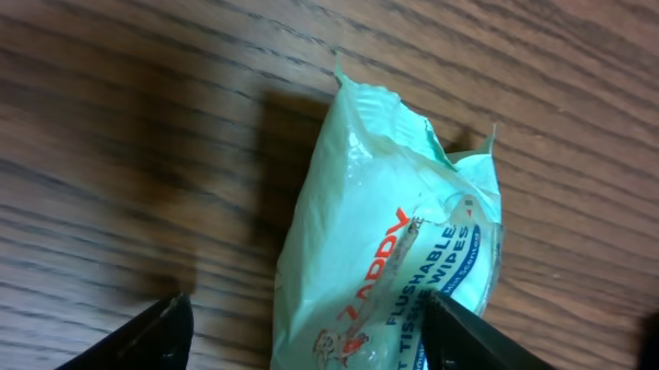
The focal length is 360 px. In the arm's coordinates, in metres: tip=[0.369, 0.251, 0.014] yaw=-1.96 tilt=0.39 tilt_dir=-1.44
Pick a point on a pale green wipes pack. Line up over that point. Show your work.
Pale green wipes pack: pixel (385, 180)
Spot straight below the gripper: (304, 310)
Gap right in the picture: about 0.013 m
Gap up in the picture: about 0.038 m
Picture right, in the arm's axes = (cos(yaw), sin(yaw)) = (cos(-1.96), sin(-1.96)) = (-0.379, -0.925)
Picture up, in the arm's axes = (-sin(yaw), cos(yaw)) = (0.925, -0.379)
Move = gap right * picture right + gap up * picture up = 0.013 * (-0.379, -0.925) + 0.038 * (0.925, -0.379) = (0.030, -0.026) m
Target = tip + move = (0.369, 0.251) + (0.030, -0.026) = (0.399, 0.225) m
Length of the move = sqrt(0.030^2 + (-0.026)^2) = 0.040 m
Lined up to begin with (within 0.02 m)? 0.040 >= 0.02, so no
